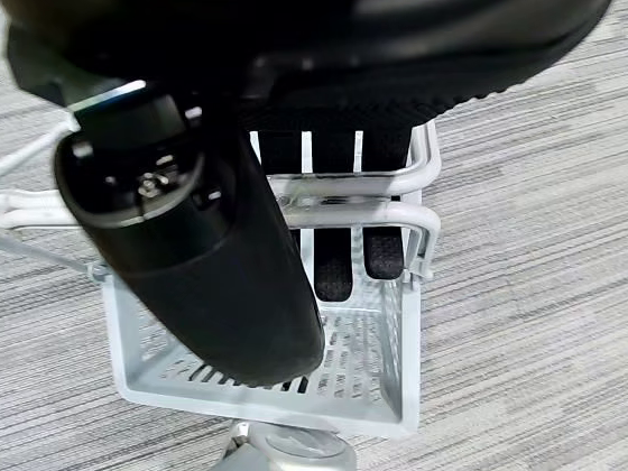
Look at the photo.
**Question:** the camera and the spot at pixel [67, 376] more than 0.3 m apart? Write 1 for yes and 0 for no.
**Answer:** 1

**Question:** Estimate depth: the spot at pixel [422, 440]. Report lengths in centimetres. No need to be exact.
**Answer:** 57

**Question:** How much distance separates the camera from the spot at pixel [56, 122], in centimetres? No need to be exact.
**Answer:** 60

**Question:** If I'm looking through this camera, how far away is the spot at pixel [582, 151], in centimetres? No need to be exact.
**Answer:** 68

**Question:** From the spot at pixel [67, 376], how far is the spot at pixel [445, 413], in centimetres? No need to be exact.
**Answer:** 63

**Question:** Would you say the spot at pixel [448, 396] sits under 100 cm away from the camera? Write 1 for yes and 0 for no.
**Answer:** 1

